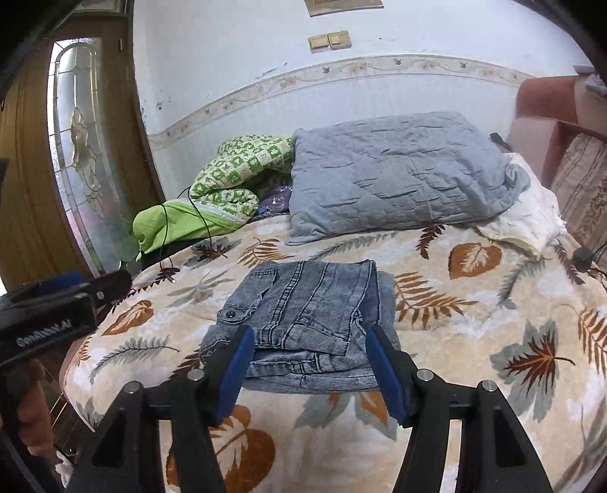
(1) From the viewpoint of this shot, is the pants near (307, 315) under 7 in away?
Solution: No.
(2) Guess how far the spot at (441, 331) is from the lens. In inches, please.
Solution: 9.8
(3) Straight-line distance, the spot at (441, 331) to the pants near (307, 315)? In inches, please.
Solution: 6.7
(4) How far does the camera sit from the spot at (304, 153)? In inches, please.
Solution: 24.6
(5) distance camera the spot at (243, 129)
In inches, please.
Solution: 35.4
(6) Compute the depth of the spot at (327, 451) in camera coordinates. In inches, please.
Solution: 6.5
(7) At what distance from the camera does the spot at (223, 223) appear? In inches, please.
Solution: 25.4
